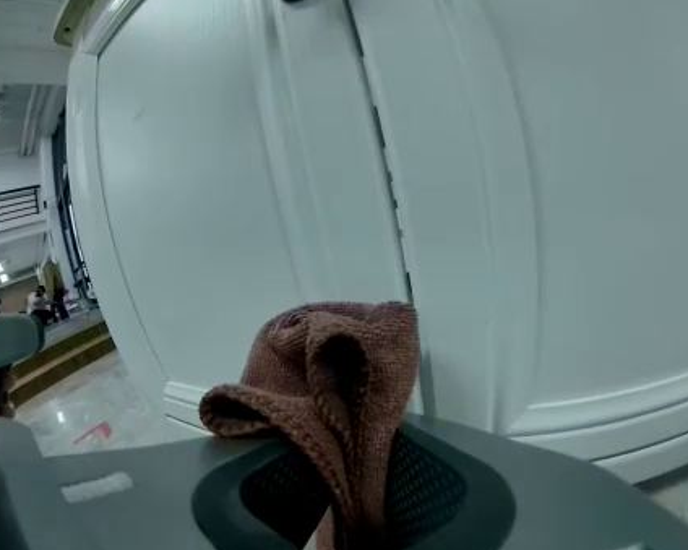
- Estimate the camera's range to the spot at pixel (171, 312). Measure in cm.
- Approx. 16.4 cm
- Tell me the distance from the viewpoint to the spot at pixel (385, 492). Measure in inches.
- Approx. 2.8 in
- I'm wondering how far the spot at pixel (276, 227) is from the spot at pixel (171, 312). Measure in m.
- Approx. 0.121 m
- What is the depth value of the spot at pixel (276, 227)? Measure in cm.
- Approx. 11.2 cm
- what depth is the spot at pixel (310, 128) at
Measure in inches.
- Approx. 3.6 in
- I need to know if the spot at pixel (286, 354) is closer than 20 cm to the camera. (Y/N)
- Y
